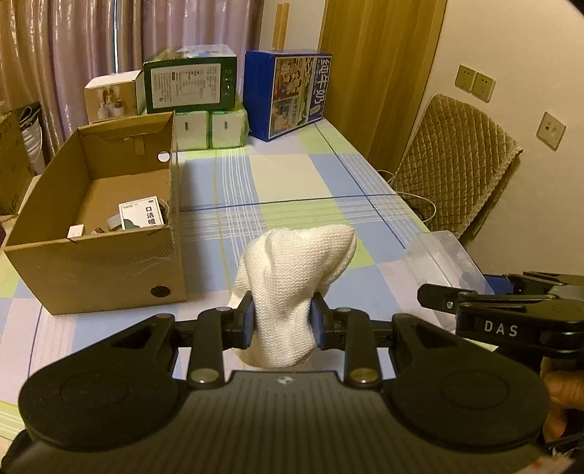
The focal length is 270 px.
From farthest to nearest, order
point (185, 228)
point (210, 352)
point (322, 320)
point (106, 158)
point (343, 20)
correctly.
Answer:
point (343, 20)
point (106, 158)
point (185, 228)
point (322, 320)
point (210, 352)

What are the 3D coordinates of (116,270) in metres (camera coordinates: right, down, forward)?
(-0.180, 0.042, 0.250)

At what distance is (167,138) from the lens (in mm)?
489

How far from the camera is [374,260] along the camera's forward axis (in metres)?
0.423

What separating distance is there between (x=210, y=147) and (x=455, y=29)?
100.6cm

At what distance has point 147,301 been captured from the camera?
30.2 cm

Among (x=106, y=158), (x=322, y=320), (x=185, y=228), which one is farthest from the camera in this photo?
(x=106, y=158)

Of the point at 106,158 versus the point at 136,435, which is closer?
the point at 136,435

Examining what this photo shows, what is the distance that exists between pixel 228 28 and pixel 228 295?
5.049ft

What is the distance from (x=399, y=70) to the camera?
2.739 ft

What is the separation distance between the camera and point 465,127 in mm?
733

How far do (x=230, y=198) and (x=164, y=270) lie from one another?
0.243m

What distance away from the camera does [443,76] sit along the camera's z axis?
0.806 metres

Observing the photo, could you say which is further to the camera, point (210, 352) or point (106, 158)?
point (106, 158)

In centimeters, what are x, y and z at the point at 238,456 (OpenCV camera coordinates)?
(-0.8, 4.1, 3.6)

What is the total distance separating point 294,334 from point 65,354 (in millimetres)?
312

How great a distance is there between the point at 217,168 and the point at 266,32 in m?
1.070

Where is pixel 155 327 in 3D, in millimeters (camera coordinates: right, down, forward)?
(-44, 33, 82)

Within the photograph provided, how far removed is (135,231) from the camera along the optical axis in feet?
0.747

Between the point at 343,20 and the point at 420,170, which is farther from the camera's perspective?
the point at 420,170

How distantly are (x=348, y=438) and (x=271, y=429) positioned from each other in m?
0.015

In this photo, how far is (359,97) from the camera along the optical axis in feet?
2.883

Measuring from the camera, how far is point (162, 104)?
0.511 meters
